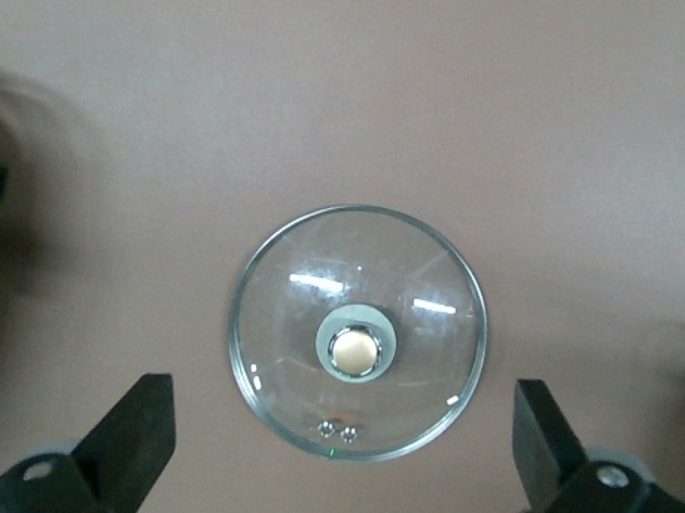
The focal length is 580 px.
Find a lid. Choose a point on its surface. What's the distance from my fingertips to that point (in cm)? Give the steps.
Where the fingertips would meet: at (345, 410), depth ≈ 16.4 cm
Lid: at (358, 332), depth ≈ 49.6 cm
Ahead = object depth - fingertip depth = 49.6 - 16.4 = 33.2 cm
Right of the fingertips ≈ -1.0 cm
Down from the fingertips ≈ 5.8 cm
Total distance = √(ahead² + right² + down²) = √(33.2² + (-1.0)² + 5.8²) = 33.7 cm
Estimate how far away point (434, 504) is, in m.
0.54
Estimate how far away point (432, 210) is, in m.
0.54
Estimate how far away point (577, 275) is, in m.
0.54
